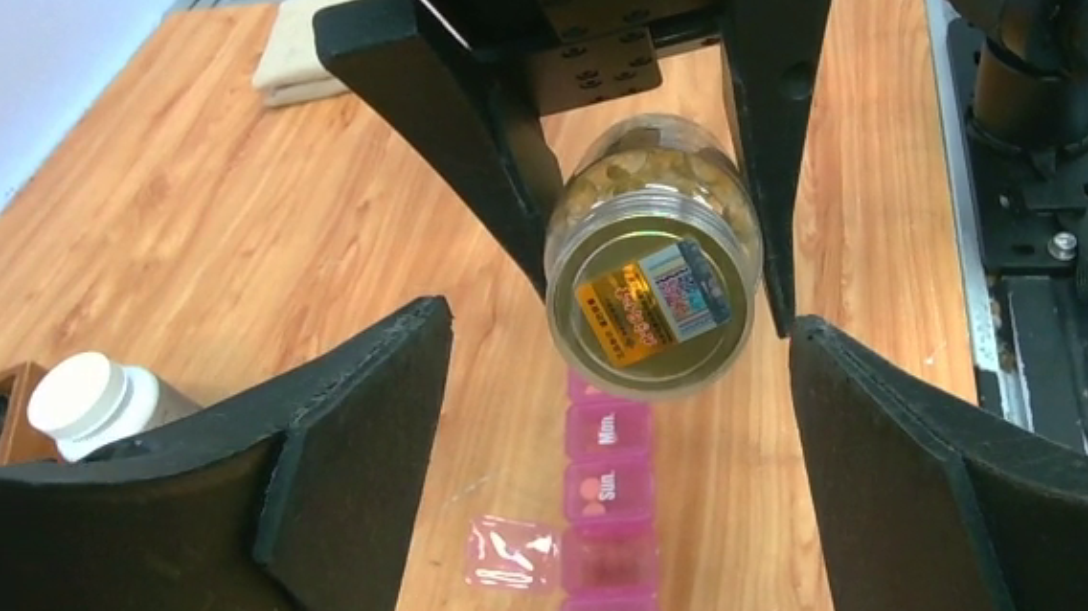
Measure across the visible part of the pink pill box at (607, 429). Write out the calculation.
True size ≈ 4.1 cm
Endpoints: (565, 434), (652, 425)
Size in pixels = sqrt((652 - 565)^2 + (434 - 425)^2) = 87 px
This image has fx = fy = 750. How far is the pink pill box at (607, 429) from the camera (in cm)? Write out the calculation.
Distance from the camera = focal length * true size / size in pixels = 750 * 4.1 / 87 = 35.3 cm
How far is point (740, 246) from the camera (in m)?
0.144
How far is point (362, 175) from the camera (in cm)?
52.7
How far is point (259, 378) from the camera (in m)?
0.433
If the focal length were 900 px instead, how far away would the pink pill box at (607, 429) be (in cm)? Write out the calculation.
Distance from the camera = focal length * true size / size in pixels = 900 * 4.1 / 87 = 42.4 cm
